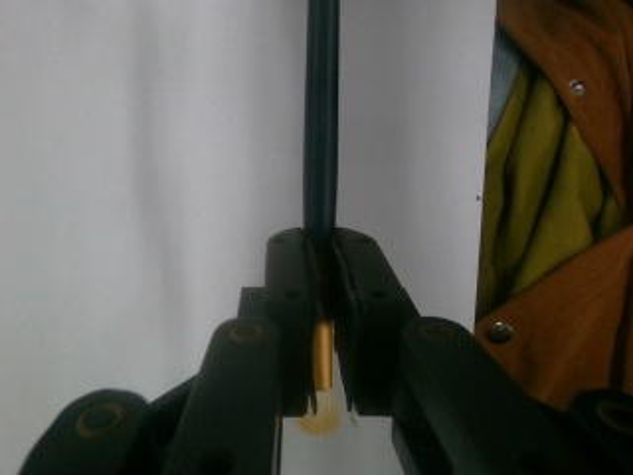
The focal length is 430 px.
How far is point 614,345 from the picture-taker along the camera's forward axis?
0.254 metres

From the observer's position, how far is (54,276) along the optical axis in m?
0.146

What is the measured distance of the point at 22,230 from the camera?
14.3 cm

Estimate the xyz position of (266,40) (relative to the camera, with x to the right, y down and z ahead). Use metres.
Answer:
(-0.020, -0.078, 0.168)

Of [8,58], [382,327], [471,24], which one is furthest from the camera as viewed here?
[471,24]

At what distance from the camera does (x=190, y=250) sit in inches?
6.29

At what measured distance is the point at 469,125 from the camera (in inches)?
7.53

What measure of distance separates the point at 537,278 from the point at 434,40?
5.62 inches

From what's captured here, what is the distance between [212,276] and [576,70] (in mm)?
238

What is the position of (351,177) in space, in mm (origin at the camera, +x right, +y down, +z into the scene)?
(14, -25, 177)

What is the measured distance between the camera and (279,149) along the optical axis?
6.66 inches

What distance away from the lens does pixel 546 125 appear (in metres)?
0.256

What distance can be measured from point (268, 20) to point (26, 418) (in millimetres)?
175

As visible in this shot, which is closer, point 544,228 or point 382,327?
point 382,327

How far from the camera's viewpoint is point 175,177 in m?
0.158

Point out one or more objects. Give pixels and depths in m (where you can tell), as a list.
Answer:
- gold ferrule (323,357): 0.090 m
- black handle (323,119)

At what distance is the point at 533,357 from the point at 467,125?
14.5cm

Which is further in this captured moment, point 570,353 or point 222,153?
point 570,353
